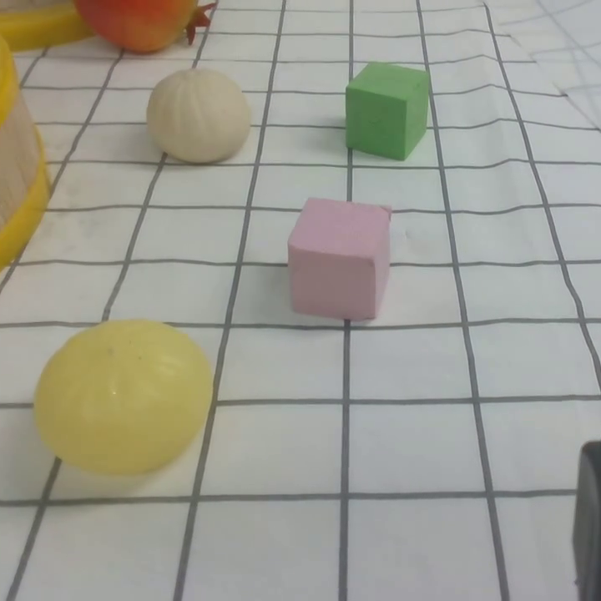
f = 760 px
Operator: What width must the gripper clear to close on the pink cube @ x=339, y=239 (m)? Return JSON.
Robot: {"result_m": 0.041}
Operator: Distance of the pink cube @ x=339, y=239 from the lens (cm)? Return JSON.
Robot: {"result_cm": 29.4}
